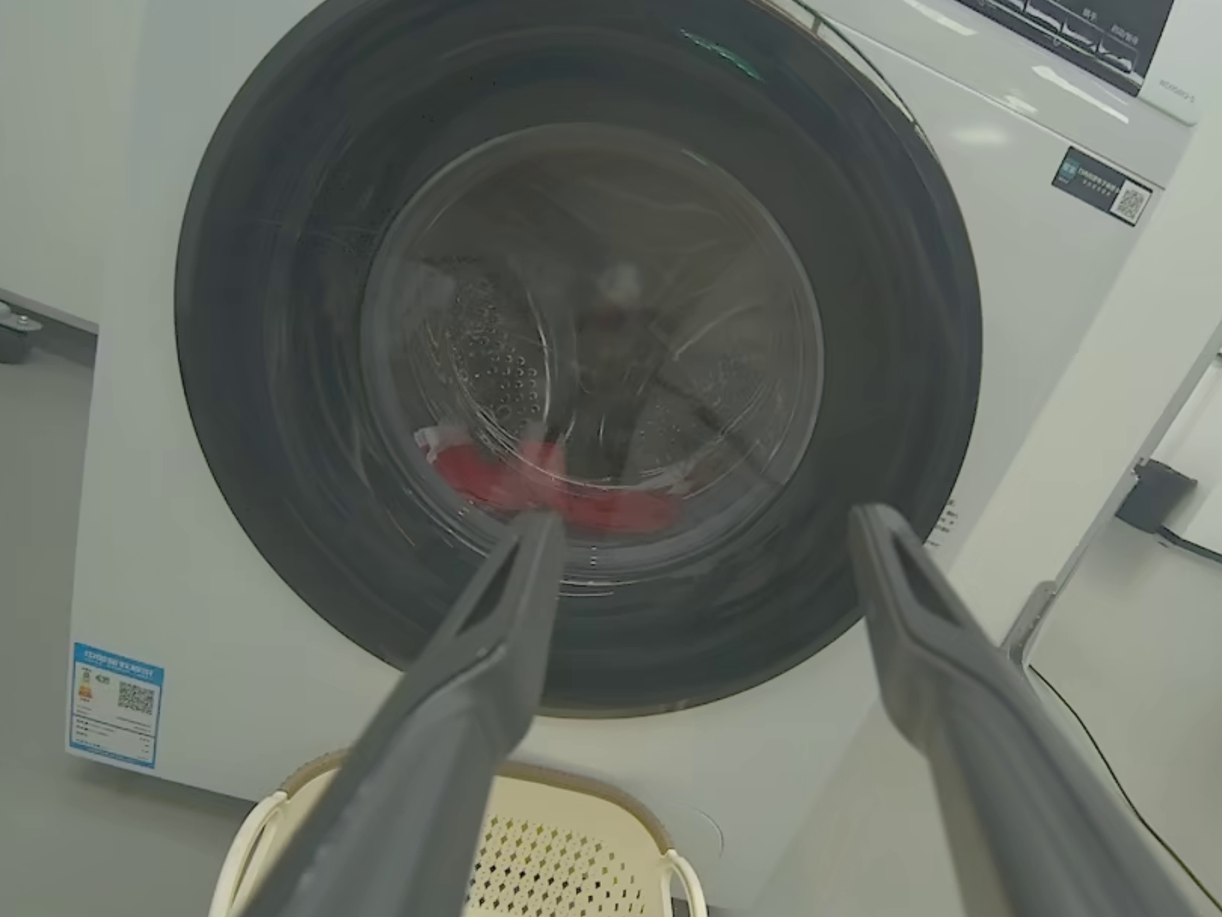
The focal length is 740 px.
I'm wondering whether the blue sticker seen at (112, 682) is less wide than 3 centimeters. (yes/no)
No
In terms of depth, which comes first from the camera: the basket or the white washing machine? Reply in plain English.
The closer one is the white washing machine.
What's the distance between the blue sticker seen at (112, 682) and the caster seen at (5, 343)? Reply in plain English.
I'd say 63.0 centimeters.
